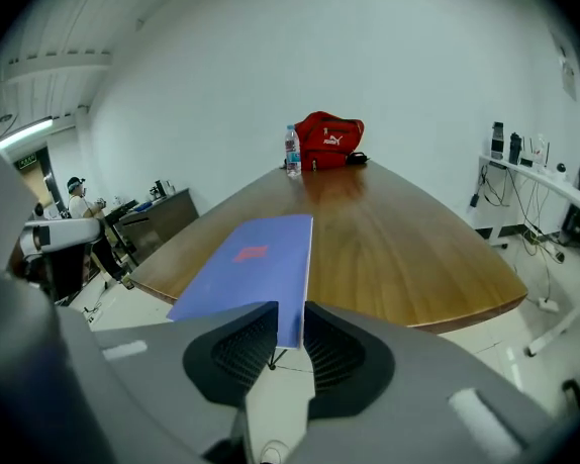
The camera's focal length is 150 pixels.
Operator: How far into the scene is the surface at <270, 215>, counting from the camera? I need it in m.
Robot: Roughly 0.313 metres
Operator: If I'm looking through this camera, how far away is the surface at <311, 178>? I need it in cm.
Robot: Roughly 55.0 centimetres
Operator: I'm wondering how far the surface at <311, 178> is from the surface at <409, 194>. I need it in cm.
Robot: Roughly 34.8 centimetres
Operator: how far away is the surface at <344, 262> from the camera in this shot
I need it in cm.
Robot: Roughly 16.5 centimetres
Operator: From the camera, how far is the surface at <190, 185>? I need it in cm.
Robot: Roughly 123.6 centimetres
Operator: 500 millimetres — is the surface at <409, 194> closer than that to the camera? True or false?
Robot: True
